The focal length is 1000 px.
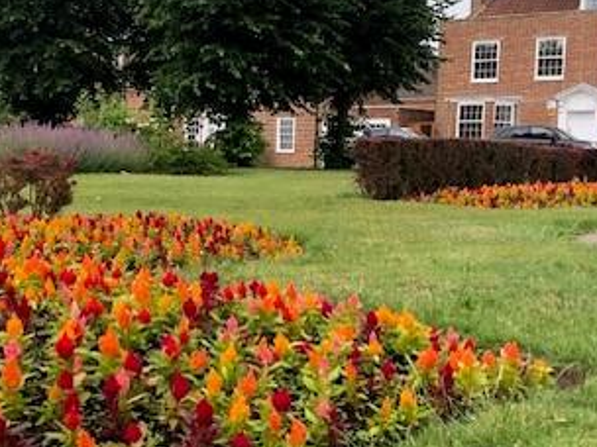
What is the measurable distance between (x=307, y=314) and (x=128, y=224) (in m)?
3.29

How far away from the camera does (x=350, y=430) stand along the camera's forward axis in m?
3.27

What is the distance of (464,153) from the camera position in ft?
53.3

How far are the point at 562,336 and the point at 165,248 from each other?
9.88 ft

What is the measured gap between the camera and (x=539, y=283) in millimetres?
6140

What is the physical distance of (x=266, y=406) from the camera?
9.91ft

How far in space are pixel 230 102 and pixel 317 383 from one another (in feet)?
74.3

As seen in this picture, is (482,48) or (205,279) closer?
(205,279)

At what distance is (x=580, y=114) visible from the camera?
39672 millimetres

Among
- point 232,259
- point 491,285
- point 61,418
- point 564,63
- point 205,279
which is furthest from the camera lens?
point 564,63

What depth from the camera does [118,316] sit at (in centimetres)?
363

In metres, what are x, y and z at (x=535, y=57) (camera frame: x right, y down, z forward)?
(9.33, -6.50, 40.48)

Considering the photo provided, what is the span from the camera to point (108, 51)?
2828 cm

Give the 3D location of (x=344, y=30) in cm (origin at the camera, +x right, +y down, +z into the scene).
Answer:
(129, -543, 2888)

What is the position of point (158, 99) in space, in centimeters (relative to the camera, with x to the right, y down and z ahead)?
(-360, -317, 2590)

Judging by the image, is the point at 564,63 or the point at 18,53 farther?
the point at 564,63

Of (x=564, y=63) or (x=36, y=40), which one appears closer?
(x=36, y=40)

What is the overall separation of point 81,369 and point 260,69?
22.3 metres

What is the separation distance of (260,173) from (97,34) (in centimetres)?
716

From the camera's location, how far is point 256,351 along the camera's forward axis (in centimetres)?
350

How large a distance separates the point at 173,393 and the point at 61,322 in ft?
2.82

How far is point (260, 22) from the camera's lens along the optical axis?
2435cm

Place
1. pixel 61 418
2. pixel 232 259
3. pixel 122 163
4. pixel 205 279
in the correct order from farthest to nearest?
pixel 122 163 → pixel 232 259 → pixel 205 279 → pixel 61 418
